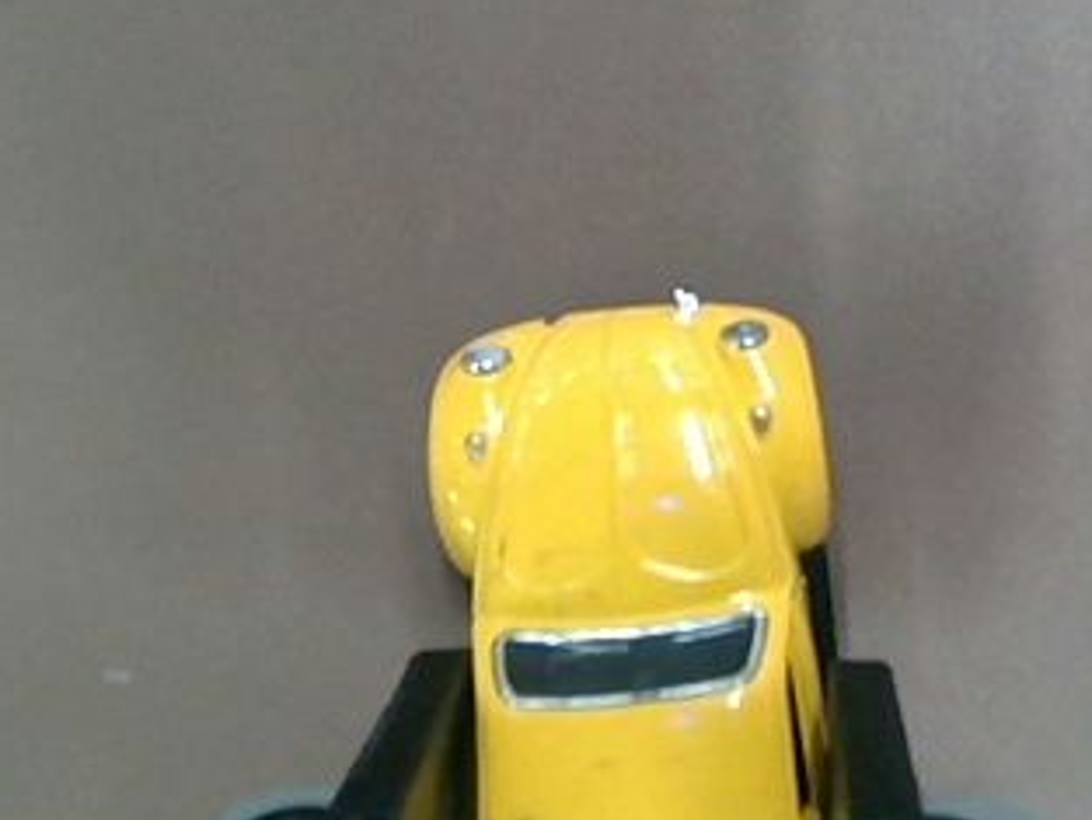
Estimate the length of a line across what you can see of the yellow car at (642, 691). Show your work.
True span ≈ 3.7 cm
Edges: (478, 709), (821, 673)
Apparent span = √((821 - 478)² + (709 - 673)²) = 345 px
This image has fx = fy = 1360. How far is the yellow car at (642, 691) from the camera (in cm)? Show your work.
Distance from the camera = focal length × true span / apparent span = 1360 × 3.7 / 345 = 14.6 cm
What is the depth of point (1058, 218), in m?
0.178
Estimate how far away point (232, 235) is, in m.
0.182
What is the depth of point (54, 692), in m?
0.181
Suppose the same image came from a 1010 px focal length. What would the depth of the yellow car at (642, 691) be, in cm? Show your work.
Distance from the camera = focal length × true span / apparent span = 1010 × 3.7 / 345 = 10.8 cm
